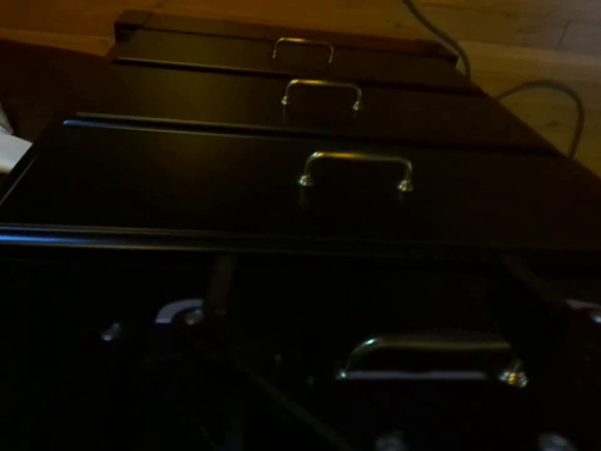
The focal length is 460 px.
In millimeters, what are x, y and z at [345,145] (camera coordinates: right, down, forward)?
(51, -92, 533)

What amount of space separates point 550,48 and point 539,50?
0.026 meters

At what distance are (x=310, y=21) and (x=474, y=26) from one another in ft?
1.219

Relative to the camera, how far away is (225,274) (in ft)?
0.464

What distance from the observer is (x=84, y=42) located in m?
0.951

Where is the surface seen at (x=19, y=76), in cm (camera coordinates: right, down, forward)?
(-46.7, -24.8, 73.8)

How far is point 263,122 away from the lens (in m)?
0.553

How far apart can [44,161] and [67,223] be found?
0.359 ft

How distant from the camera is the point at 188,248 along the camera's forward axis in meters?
0.334

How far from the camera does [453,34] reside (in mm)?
1063

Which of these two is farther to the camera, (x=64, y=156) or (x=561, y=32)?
(x=561, y=32)

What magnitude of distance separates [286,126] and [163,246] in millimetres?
264

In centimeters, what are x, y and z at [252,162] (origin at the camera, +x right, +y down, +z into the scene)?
(-4.8, -6.3, 45.7)

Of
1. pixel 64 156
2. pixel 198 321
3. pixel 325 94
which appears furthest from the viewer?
pixel 325 94

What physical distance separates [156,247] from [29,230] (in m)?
0.093

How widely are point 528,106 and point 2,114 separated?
1143 millimetres

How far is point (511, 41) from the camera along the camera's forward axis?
108.8 cm

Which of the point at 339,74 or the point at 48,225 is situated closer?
the point at 48,225

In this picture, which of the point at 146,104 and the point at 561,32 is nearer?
the point at 146,104

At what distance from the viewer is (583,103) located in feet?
3.942

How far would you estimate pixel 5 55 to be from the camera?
82.0 cm

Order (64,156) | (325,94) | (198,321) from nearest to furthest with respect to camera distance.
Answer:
(198,321)
(64,156)
(325,94)

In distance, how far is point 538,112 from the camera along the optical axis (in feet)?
3.936
